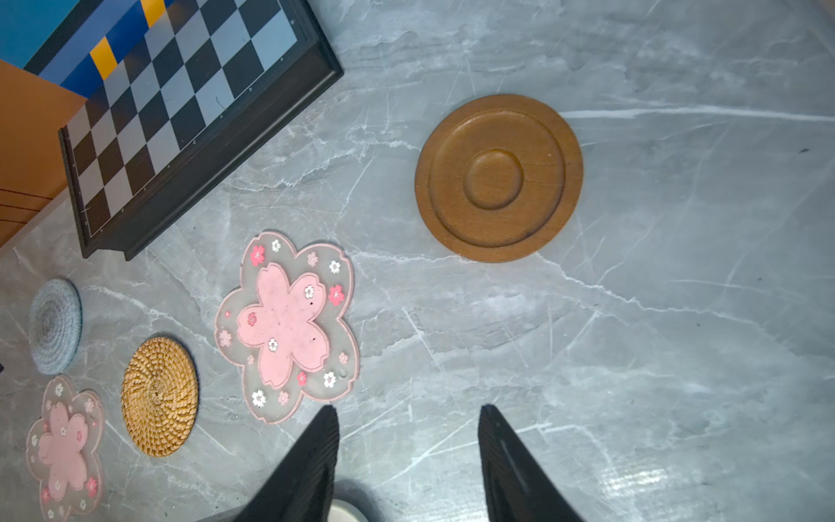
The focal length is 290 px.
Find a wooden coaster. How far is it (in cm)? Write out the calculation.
Location: (500, 164)
Edge pixels: (439, 124), (559, 231)
Size in pixels = √((559 - 439)² + (231 - 124)²) = 161 px
True size ≈ 10.9 cm
Distance from the camera = focal length × true size / size in pixels = 290 × 10.9 / 161 = 19.6 cm
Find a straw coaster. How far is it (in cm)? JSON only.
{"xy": [161, 377], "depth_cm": 29.4}
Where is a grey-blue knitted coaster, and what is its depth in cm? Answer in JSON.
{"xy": [65, 327], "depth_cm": 35.3}
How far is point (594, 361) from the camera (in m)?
0.180
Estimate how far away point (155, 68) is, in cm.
28.8
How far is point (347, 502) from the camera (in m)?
0.225
